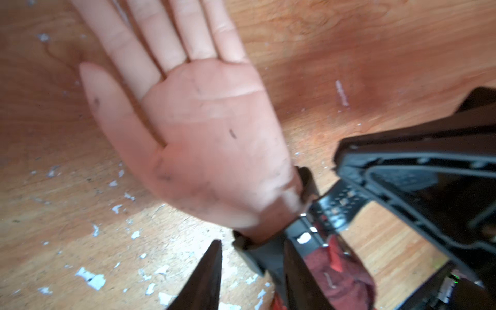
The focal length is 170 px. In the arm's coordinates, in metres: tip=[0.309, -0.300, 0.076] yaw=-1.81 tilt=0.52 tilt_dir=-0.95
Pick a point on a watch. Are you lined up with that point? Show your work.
Watch: pixel (261, 255)
Going straight down, the gripper lands at: (243, 234)
Error right in the image ≈ 0.008 m
Error up in the image ≈ -0.009 m
Image right, in the arm's axes = (cos(yaw), sin(yaw)) = (cos(-1.81), sin(-1.81)) = (-0.237, -0.972)
Image up, in the arm's axes = (-sin(yaw), cos(yaw)) = (0.972, -0.237)
Move = error right · image right + error up · image up = 0.008 · (-0.237, -0.972) + (-0.009) · (0.972, -0.237) = (-0.011, -0.006) m
Goal = tip + move = (0.309, -0.300) + (-0.011, -0.006) = (0.298, -0.306) m
Length of the move = √((-0.011)² + (-0.006)²) = 0.013 m
Lined up (within 0.02 m)? 0.013 < 0.02, so yes
